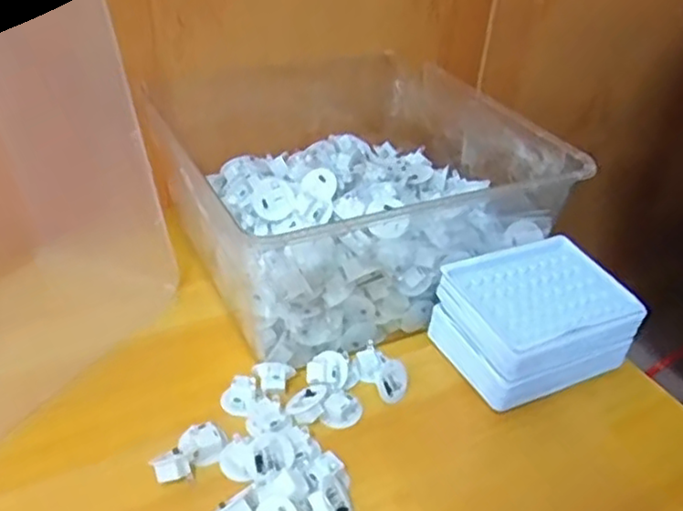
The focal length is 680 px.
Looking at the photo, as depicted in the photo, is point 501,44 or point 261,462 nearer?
point 261,462

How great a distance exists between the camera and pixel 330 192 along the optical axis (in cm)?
52.6

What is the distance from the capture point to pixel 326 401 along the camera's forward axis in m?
0.49

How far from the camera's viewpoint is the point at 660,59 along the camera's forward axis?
3.166 ft

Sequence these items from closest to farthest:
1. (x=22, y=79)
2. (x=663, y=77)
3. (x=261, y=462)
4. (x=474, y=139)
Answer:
(x=261, y=462) < (x=22, y=79) < (x=474, y=139) < (x=663, y=77)

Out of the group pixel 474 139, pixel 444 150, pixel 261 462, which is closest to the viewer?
pixel 261 462

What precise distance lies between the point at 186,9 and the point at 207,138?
0.13m

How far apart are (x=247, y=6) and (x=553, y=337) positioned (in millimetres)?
417

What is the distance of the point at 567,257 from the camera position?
55.6cm

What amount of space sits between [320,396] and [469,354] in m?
0.12

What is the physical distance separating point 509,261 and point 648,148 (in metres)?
0.67

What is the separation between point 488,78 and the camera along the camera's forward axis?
82.0 centimetres

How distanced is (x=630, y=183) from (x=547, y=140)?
66.0cm

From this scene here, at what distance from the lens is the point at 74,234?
0.62 meters

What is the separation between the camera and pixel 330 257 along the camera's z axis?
0.51 metres

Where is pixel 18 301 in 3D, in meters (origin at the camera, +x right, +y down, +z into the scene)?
(-0.283, 0.040, 0.594)

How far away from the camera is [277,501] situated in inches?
16.35

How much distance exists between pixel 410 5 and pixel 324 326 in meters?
0.38

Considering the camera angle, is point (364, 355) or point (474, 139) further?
point (474, 139)

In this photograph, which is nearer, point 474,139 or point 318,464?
point 318,464

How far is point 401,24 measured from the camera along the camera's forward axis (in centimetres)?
71.7

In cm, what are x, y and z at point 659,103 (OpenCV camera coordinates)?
(47.8, -22.8, 101.1)

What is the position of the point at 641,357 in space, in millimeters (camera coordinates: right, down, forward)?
(558, 189, 1251)
